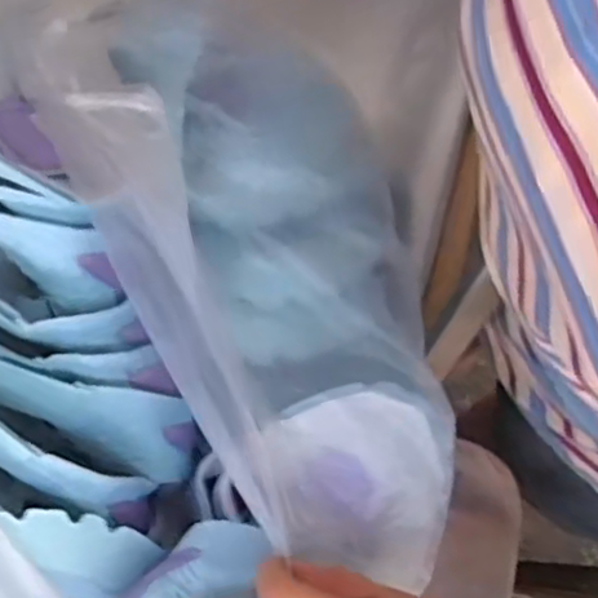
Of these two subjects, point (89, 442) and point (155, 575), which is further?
point (89, 442)

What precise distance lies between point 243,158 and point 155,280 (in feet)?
0.307

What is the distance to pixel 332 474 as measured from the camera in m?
0.446

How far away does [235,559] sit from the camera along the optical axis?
1.313ft

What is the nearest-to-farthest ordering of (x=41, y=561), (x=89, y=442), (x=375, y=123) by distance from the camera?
1. (x=41, y=561)
2. (x=89, y=442)
3. (x=375, y=123)

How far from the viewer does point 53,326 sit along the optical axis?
1.411 feet

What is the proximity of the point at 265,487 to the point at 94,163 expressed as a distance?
197 millimetres

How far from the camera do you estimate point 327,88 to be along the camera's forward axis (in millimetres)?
530

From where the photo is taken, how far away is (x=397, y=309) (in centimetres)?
50.6

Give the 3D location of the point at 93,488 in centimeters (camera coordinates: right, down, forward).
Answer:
(-10.6, 9.8, 40.8)

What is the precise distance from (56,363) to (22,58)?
18.0cm

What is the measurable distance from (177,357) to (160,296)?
0.033m

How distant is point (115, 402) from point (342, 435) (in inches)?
4.92

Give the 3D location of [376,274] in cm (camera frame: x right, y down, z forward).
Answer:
(4.4, -1.3, 50.5)

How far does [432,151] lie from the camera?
0.614 metres

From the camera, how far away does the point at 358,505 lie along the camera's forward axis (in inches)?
17.55

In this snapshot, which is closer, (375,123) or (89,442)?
(89,442)

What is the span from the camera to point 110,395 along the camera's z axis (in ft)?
1.410

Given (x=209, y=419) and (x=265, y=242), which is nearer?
(x=209, y=419)

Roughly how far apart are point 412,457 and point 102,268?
20.1 cm

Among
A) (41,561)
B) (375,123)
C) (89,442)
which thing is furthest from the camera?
(375,123)

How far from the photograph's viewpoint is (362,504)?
446mm

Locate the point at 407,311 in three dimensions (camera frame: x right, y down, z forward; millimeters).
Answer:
(63, 10, 509)
